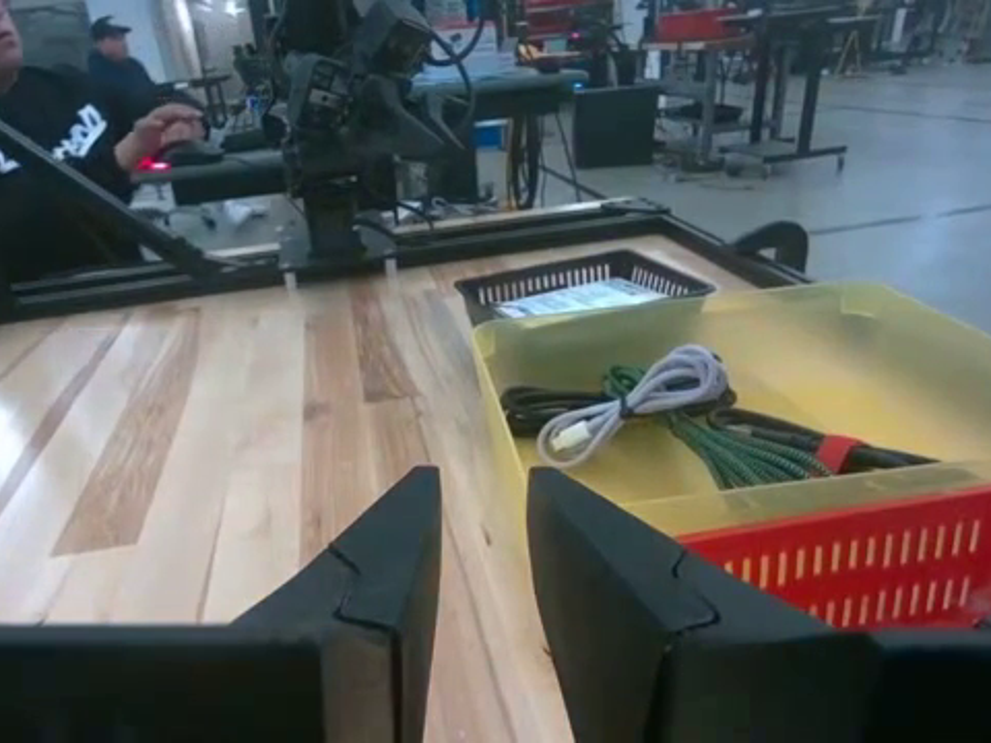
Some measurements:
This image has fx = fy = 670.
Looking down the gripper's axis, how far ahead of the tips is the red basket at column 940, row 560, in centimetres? 11.6 cm
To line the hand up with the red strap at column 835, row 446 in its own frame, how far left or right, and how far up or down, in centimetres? 19.3 cm to the right, then 9.4 cm down
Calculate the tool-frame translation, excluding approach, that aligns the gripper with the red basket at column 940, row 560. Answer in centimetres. 18.6 cm to the right, then 9.9 cm down
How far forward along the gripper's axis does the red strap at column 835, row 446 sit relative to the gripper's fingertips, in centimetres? 20.1 cm
